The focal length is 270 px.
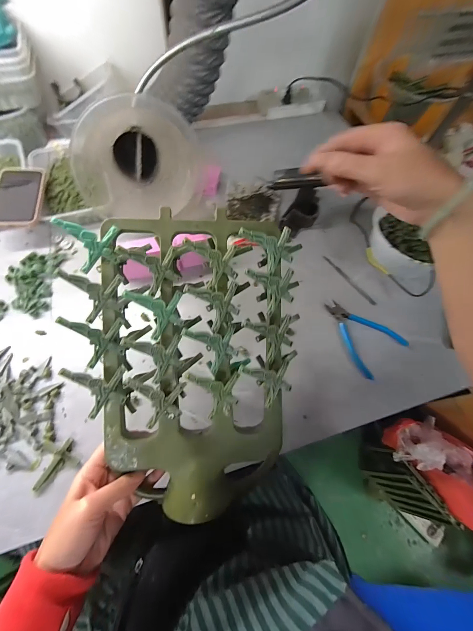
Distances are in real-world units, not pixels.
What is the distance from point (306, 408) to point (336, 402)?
2.05 inches

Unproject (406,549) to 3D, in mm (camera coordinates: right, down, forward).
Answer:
(599, 821, 955)

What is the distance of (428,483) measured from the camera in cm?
74.3

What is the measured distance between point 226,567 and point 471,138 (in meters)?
1.113

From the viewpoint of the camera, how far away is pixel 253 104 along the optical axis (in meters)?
0.842

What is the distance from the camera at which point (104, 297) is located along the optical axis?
0.286m

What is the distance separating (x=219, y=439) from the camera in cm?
31.8

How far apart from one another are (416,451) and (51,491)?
0.794 meters

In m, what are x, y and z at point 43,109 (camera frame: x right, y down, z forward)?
(-0.475, -0.507, 0.668)

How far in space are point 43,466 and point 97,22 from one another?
0.939 m

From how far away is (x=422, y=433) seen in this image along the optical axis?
2.426 feet

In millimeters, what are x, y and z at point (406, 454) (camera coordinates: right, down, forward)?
(446, 364, 713)

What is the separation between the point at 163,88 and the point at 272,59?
0.379m

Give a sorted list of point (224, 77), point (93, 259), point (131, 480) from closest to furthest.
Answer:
point (93, 259) < point (131, 480) < point (224, 77)

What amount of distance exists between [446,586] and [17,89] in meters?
1.803

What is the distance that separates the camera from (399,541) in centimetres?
96.5

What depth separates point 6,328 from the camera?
46.5 cm

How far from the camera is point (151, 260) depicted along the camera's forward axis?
11.24 inches

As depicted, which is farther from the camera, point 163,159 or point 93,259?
point 163,159

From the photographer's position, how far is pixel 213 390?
0.973ft

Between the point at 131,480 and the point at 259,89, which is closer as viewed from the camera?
the point at 131,480

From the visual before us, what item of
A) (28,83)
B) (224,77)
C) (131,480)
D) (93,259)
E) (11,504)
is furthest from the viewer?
(224,77)

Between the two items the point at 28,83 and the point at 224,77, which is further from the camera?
the point at 224,77
